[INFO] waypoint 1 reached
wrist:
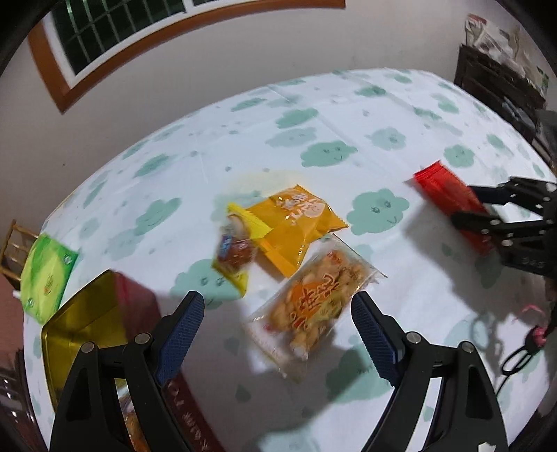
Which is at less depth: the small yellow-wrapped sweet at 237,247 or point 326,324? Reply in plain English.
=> Point 326,324 is nearer.
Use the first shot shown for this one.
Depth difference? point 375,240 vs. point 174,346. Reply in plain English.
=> Around 9.2 cm, I think.
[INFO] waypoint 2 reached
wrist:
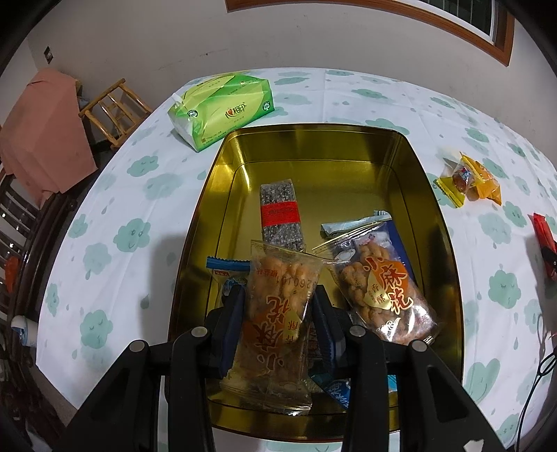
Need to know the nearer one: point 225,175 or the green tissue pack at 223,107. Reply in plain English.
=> Going with point 225,175.
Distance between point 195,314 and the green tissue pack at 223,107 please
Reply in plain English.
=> Roughly 24.4 cm.
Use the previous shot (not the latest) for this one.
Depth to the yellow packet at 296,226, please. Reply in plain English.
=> Its depth is about 15.6 cm.
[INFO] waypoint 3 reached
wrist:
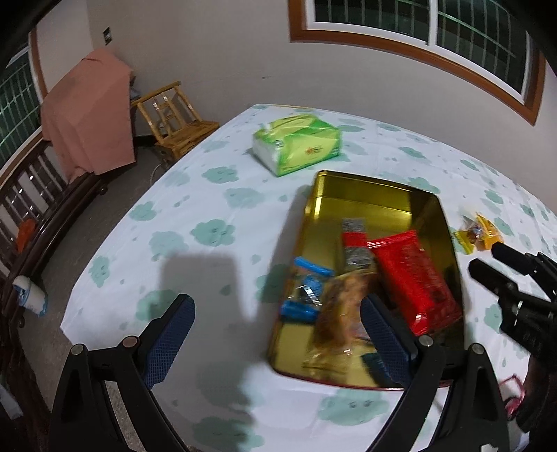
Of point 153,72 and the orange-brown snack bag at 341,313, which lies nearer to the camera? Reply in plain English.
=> The nearer one is the orange-brown snack bag at 341,313.
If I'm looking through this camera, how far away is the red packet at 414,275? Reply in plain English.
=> The camera is 16.5 cm from the red packet at 414,275.
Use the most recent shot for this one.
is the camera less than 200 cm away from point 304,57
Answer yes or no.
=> yes
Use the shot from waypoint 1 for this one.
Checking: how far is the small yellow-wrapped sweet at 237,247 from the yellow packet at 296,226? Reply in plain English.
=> My estimate is 4.5 cm.
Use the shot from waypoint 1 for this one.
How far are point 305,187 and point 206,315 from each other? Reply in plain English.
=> It comes to 14.8 cm.
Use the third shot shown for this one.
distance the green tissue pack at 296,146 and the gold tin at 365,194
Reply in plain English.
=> It's about 13.3 cm.
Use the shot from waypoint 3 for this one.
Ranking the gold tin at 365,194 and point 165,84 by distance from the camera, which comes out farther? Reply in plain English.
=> point 165,84
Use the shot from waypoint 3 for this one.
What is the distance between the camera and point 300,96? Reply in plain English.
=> Somewhere near 106.3 cm.
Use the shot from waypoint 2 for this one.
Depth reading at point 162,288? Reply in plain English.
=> It's roughly 17.2 cm from the lens.
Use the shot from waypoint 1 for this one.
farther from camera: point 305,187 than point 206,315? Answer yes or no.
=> yes
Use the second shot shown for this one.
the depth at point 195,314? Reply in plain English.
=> Roughly 13.3 cm from the viewpoint.
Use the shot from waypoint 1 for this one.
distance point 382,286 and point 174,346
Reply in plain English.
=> Around 14.1 cm.
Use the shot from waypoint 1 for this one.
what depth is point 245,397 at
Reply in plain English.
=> Roughly 11.9 cm.
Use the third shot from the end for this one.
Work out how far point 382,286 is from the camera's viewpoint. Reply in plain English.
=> 14.4 cm from the camera.
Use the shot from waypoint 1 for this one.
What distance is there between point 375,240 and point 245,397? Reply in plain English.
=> Around 15.8 cm.
